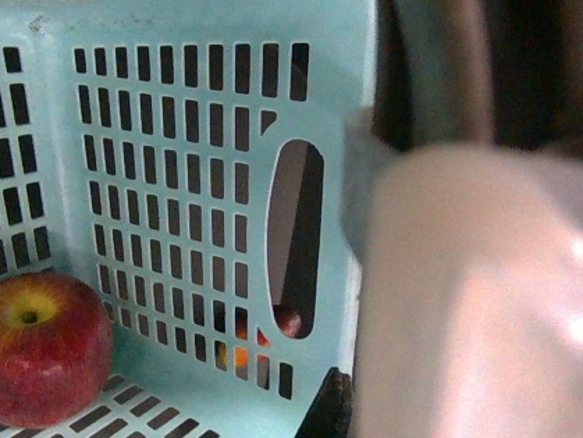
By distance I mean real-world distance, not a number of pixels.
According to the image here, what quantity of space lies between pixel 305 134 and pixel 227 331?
4.79 inches

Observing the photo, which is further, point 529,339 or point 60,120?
point 60,120

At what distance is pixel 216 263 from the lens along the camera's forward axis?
29.0cm

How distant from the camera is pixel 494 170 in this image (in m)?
0.050

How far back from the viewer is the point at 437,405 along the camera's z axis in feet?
0.168

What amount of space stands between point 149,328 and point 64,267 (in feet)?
0.222

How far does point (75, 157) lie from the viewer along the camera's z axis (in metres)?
0.323

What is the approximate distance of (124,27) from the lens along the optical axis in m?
0.270

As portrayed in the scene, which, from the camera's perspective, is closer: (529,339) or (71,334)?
(529,339)

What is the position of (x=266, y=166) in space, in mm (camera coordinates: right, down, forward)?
(-11, -24, 259)

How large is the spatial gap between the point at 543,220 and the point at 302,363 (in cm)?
21.9

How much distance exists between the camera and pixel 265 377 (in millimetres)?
279

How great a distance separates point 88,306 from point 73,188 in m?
0.070

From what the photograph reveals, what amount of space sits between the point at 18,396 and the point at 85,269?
0.099 metres

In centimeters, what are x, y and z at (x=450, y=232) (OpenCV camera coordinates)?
(1.4, 0.1, 4.9)

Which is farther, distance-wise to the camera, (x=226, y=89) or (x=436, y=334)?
(x=226, y=89)

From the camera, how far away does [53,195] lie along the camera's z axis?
0.332 metres

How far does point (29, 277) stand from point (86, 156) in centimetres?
7.3

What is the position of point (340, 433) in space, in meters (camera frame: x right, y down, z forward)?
(0.007, 0.032, 0.079)

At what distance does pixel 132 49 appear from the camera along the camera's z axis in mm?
276

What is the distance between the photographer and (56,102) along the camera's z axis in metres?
0.310
